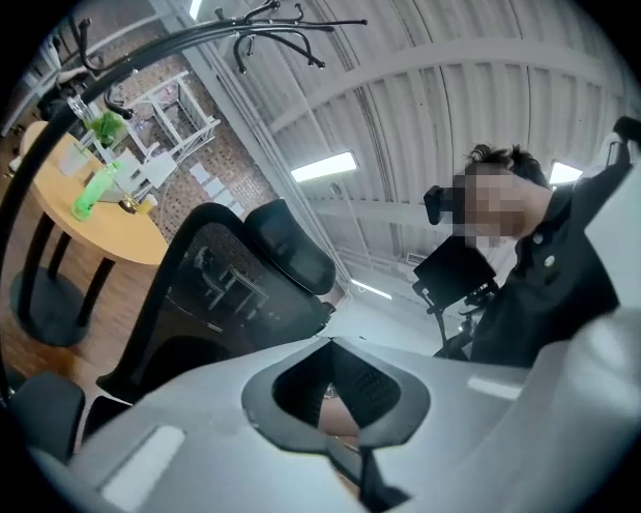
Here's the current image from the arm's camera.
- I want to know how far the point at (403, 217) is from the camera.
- 1.92 m.
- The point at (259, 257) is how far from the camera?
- 0.40 m.
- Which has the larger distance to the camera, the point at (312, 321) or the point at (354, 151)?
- The point at (354, 151).
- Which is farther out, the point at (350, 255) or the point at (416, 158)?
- The point at (350, 255).
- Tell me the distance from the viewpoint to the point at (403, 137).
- 1.34 m.
